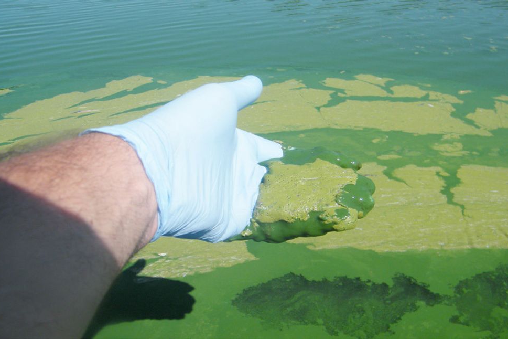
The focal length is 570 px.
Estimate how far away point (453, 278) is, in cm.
45.5
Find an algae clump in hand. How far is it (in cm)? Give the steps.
Position in the image: (308, 196)
Endpoints: (229, 239), (365, 177)
Span in the image = √((365 − 229)² + (239 − 177)²) = 149 px
Actual span ≈ 13.4 cm
Depth = focal length × actual span ÷ span in the image = 570 × 13.4 ÷ 149 = 51.3 cm
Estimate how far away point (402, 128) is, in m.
0.701
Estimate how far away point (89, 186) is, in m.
0.298
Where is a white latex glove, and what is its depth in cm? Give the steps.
Position in the image: (202, 159)
Endpoints: (200, 88), (206, 240)
Span in the image = √((206 − 200)² + (240 − 88)²) = 152 px
Actual span ≈ 10.9 cm
Depth = focal length × actual span ÷ span in the image = 570 × 10.9 ÷ 152 = 40.9 cm
